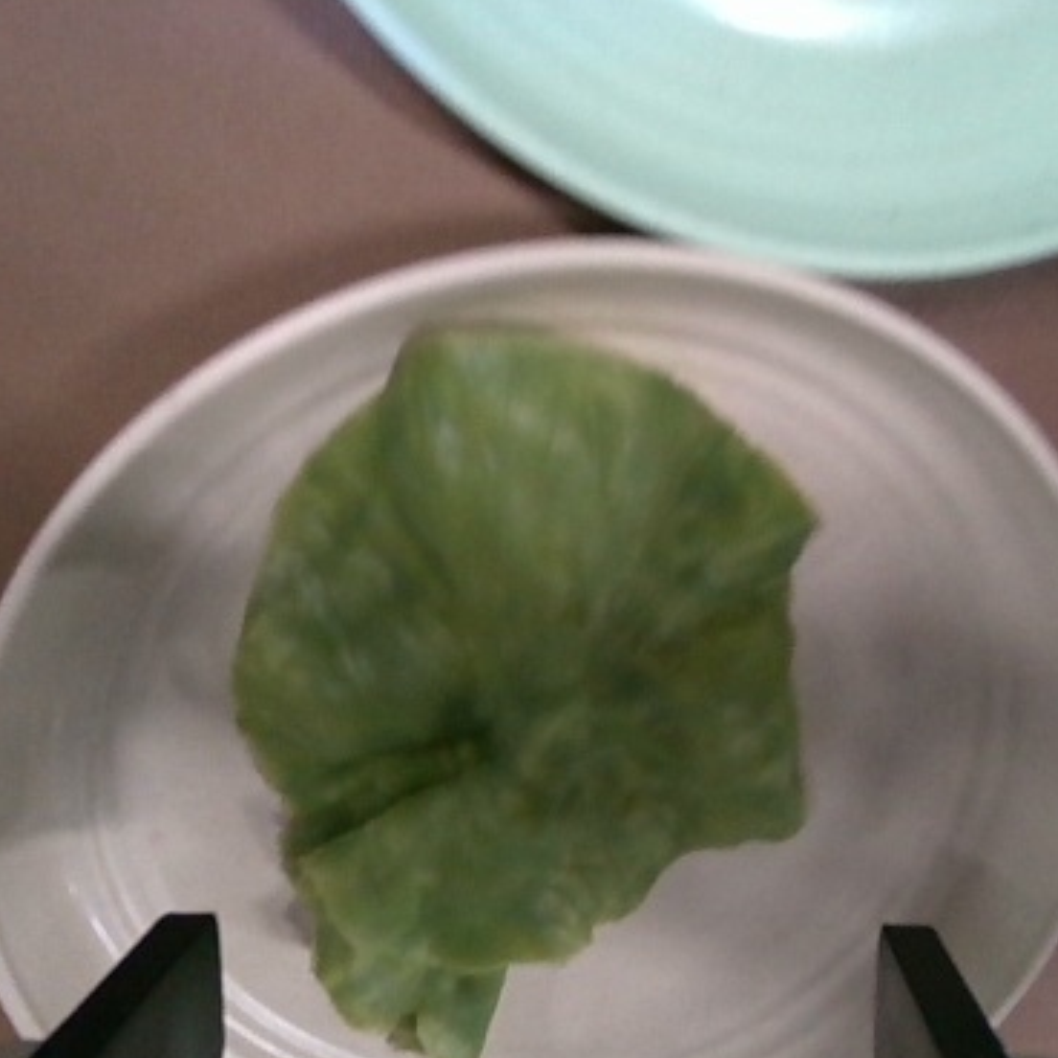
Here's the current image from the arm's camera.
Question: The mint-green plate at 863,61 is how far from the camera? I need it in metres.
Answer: Looks like 0.167 m.

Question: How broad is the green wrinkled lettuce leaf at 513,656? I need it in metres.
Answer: That'd be about 0.102 m.

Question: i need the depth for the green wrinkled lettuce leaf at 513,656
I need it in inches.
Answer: That's 6.5 in.

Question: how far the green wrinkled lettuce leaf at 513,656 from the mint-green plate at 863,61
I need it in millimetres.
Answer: Just about 104 mm.

